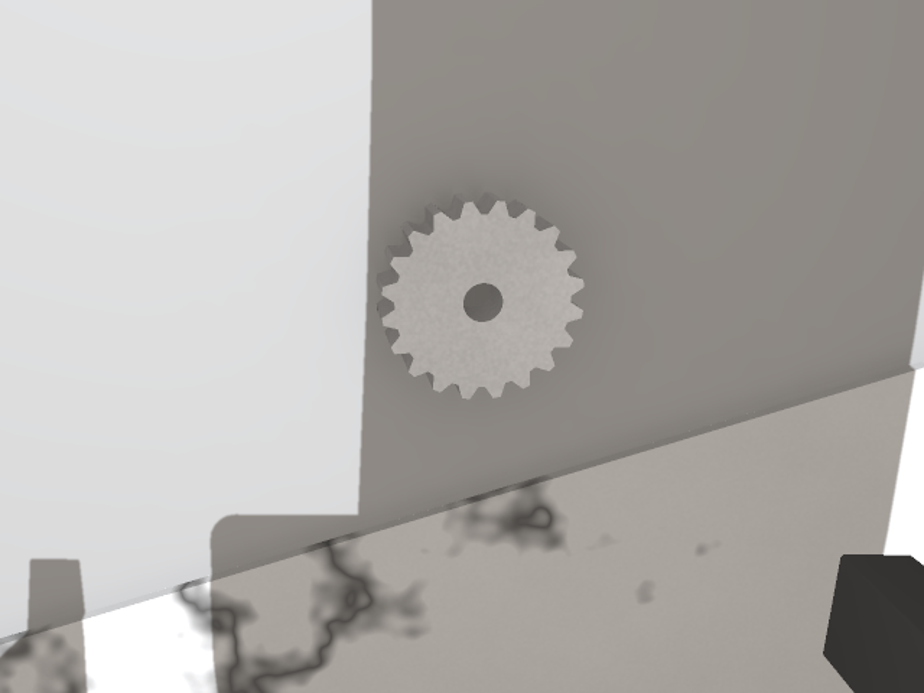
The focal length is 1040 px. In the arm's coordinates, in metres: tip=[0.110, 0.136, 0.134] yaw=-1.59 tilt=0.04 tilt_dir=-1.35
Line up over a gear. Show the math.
Gear: pixel (508, 309)
Spot straight below the gripper: (351, 420)
Error right in the picture ≈ 0.024 m
Error up in the picture ≈ 0.023 m
Picture right, in the arm's axes = (cos(yaw), sin(yaw)) = (cos(-1.59), sin(-1.59)) = (-0.019, -1.000)
Picture up, in the arm's axes = (-sin(yaw), cos(yaw)) = (1.000, -0.019)
Move = error right * picture right + error up * picture up = 0.024 * (-0.019, -1.000) + 0.023 * (1.000, -0.019) = (0.023, -0.024) m
New position = tip + move = (0.110, 0.136) + (0.023, -0.024) = (0.133, 0.112) m
Distance to move = sqrt(0.023^2 + (-0.024)^2) = 0.033 m
Already lined up (within 0.02 m)? 0.033 >= 0.02, so no
